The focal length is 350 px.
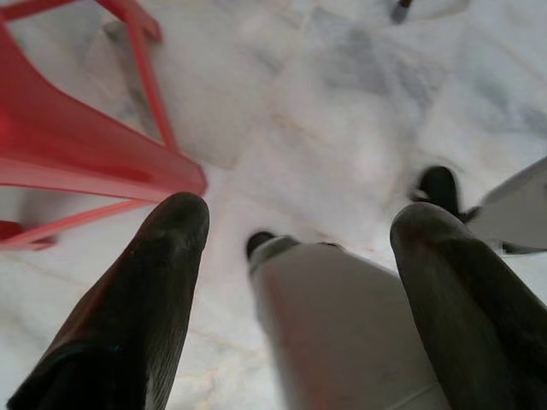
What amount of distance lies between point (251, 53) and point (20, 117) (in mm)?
455

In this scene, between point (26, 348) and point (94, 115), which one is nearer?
point (94, 115)

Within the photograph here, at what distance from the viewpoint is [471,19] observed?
62.0 centimetres

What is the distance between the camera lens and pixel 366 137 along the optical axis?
2.041ft

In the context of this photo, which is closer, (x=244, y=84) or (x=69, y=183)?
(x=69, y=183)

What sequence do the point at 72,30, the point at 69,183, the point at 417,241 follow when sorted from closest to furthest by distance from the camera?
the point at 417,241, the point at 69,183, the point at 72,30

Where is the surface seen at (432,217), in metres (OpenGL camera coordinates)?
(0.041, -0.003, -0.088)

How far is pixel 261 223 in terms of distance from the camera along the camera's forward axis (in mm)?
620

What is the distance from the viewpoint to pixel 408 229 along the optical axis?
0.299 ft

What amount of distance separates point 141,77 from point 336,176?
350mm

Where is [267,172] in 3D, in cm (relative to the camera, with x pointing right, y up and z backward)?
(-0.8, 6.2, -62.0)

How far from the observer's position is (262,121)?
618mm

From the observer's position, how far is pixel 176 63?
61.3 centimetres

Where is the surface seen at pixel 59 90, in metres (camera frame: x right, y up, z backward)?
(-0.176, 0.096, -0.288)

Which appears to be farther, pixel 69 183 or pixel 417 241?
pixel 69 183

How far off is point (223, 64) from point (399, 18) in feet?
1.070

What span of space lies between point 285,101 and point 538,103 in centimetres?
46.2

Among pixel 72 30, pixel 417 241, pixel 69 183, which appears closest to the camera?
pixel 417 241

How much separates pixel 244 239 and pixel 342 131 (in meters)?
0.261

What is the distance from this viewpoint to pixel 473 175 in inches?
24.70

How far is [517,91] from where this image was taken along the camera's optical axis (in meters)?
0.624

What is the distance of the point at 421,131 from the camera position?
2.047 ft

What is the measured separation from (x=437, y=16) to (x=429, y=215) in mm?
683
